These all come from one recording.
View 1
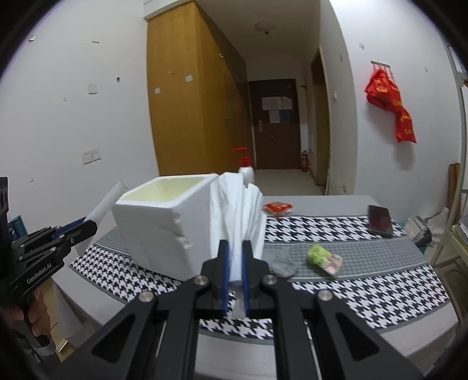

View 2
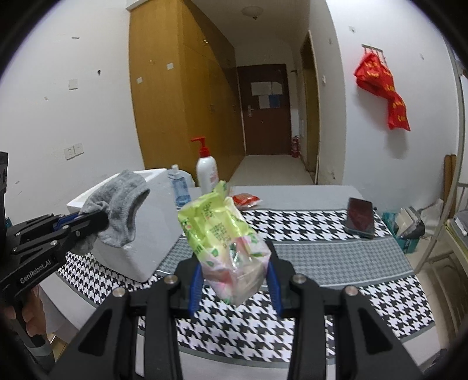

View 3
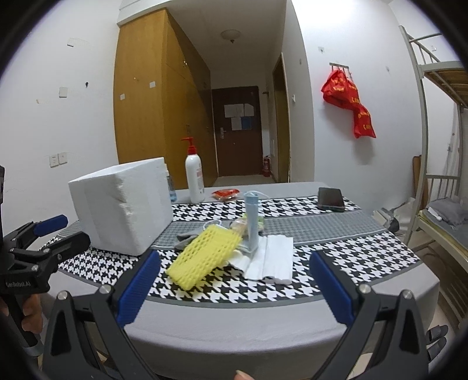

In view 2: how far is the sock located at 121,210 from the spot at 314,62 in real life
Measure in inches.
89.9 inches

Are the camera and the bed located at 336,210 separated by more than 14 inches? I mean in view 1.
Yes

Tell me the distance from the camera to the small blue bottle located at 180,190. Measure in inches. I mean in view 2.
20.9 inches

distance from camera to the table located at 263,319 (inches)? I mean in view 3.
6.8 inches

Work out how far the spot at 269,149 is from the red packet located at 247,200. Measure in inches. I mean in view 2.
143.4 inches

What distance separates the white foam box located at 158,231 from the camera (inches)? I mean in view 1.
10.7 inches

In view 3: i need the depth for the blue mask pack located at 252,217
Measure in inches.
10.4 inches

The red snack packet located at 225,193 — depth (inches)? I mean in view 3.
21.5 inches

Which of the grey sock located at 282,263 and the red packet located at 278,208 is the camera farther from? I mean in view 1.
The red packet

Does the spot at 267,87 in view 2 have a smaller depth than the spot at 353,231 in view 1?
No

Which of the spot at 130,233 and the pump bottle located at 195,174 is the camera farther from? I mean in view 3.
The pump bottle located at 195,174

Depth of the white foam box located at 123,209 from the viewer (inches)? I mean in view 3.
10.3 inches

